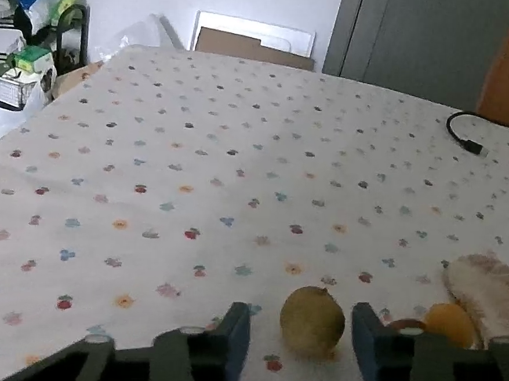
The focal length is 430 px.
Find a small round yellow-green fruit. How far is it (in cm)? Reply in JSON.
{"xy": [312, 321], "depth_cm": 15.7}
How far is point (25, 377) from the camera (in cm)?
7.1
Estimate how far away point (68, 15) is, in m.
1.338
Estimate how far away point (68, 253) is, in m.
0.174
